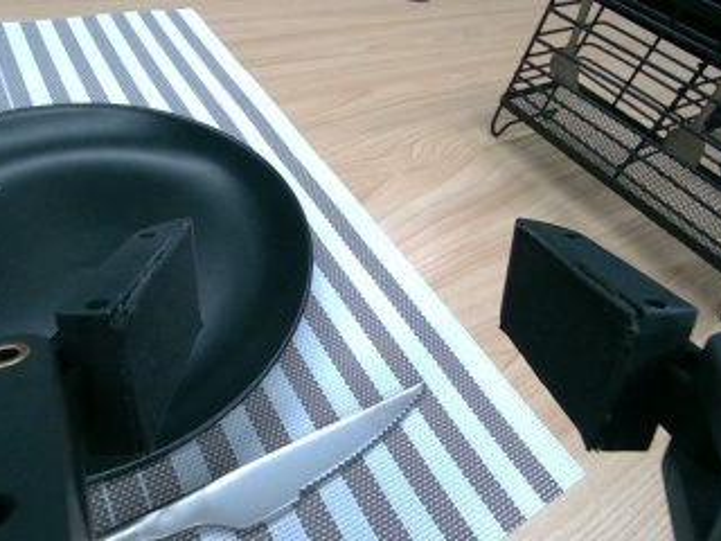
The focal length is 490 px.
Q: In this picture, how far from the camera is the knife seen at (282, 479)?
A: About 0.183 meters from the camera.
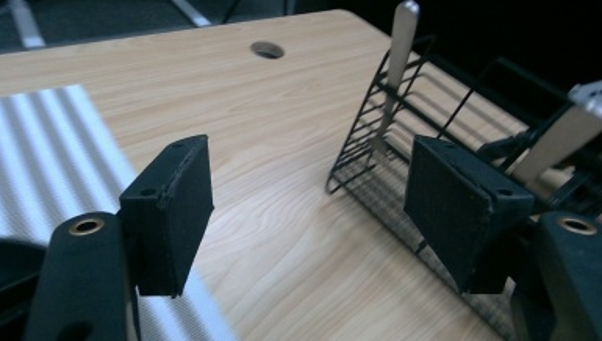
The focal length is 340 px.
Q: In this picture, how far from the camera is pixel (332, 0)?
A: About 1.512 meters from the camera.
